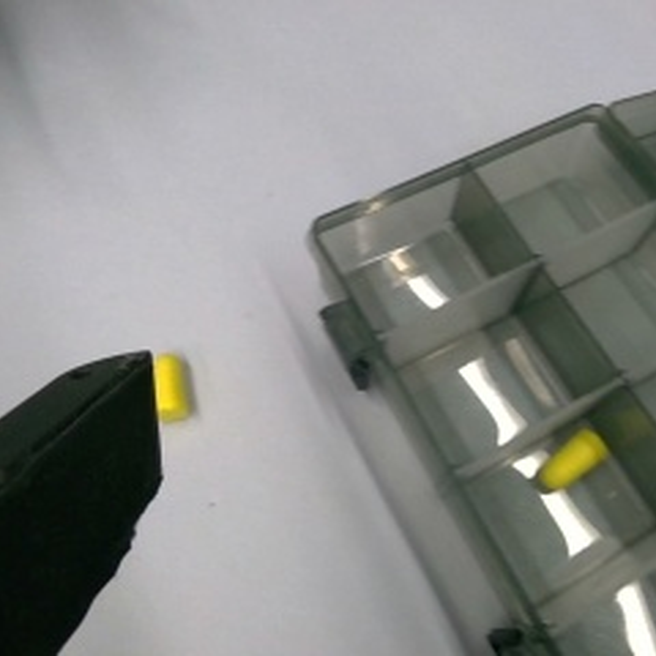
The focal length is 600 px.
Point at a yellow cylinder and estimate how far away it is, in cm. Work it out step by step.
Location: (580, 455)
Opposite edges: (545, 490), (599, 436)
Apparent size = √((599 − 545)² + (490 − 436)²) = 76 px
Real size ≈ 2.7 cm
Depth = focal length × real size / apparent size = 600 × 2.7 / 76 = 21.3 cm
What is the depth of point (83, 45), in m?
0.293
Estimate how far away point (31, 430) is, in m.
0.065
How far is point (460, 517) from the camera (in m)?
0.192
